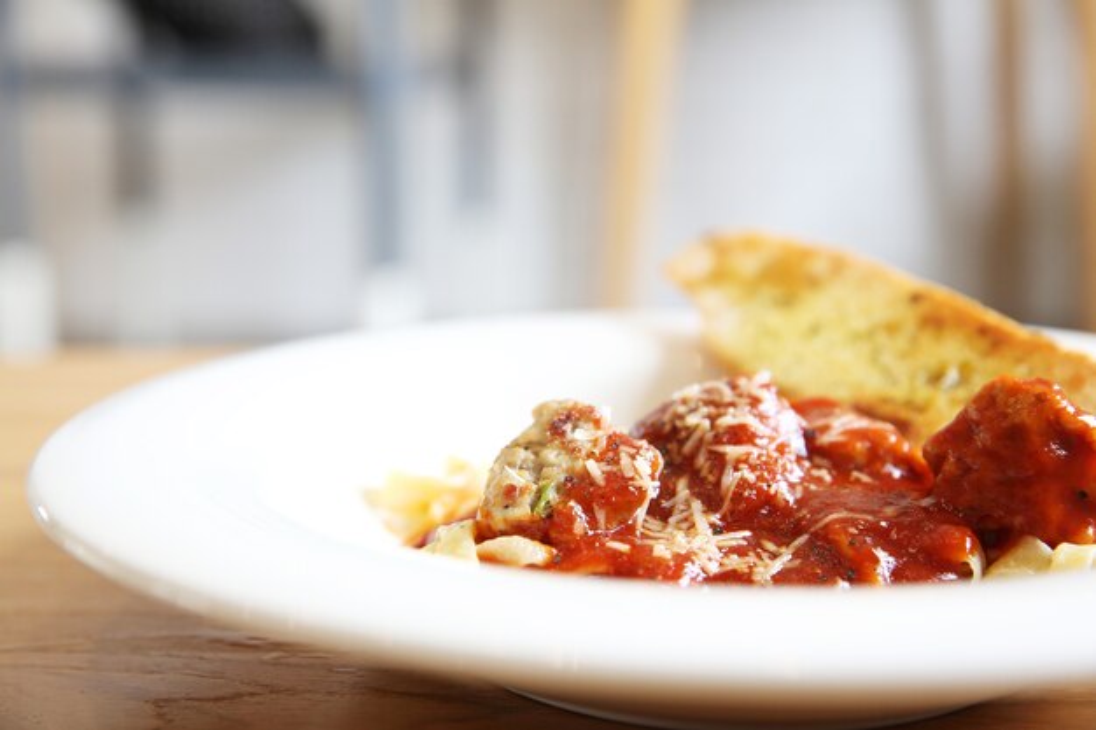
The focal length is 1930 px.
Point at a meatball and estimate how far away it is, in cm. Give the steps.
Position in the image: (569, 478)
Edge pixels: (480, 503), (660, 456)
Size in pixels = sqrt((660 - 480)^2 + (503 - 456)^2) = 186 px
Actual size: about 4.0 cm
Depth = focal length * actual size / size in pixels = 1930 * 4.0 / 186 = 41.5 cm
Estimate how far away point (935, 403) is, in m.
0.51
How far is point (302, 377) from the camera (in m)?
0.49
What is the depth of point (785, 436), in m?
0.45
